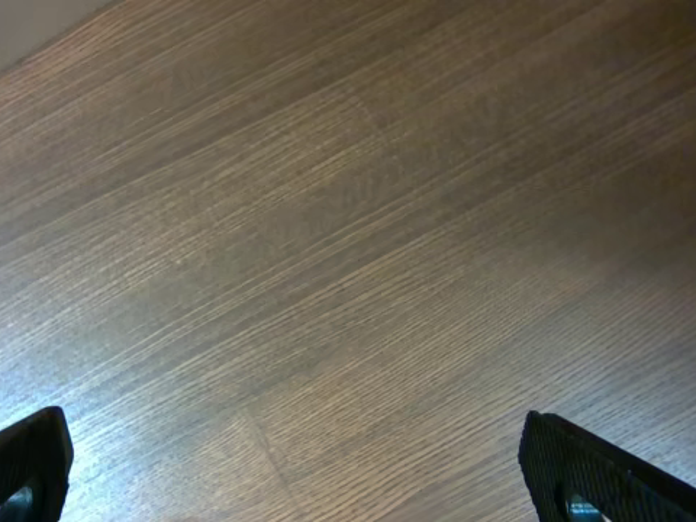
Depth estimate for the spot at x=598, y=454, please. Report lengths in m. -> Maybe 0.077m.
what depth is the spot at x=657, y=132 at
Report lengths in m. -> 0.325m.
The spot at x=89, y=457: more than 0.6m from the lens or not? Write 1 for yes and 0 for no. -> 0
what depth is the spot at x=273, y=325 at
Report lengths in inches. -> 11.9in from the camera.
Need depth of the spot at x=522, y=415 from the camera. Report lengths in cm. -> 30.4cm.
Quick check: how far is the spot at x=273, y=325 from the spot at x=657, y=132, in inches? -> About 11.1in apart.
